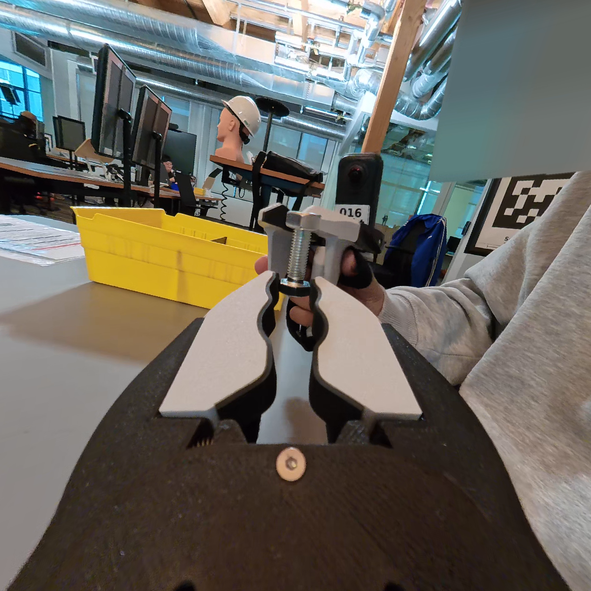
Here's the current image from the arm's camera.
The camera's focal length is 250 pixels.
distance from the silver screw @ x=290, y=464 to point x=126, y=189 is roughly 128 cm
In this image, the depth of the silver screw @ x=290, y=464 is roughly 5 cm.
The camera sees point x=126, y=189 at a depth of 102 cm.
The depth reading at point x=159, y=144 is 123 cm.
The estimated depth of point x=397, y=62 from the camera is 232 cm.
